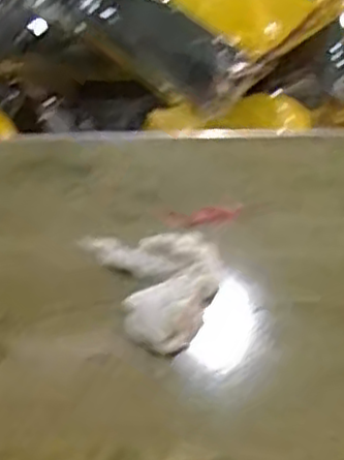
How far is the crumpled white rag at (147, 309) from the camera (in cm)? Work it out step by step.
Edges: (79, 246), (216, 246)
True size ≈ 10.4 cm
Size in pixels = 216 - 79 = 137 px
Focal length ≈ 750 px
Depth = focal length × true size / size in pixels = 750 × 10.4 / 137 = 56.9 cm
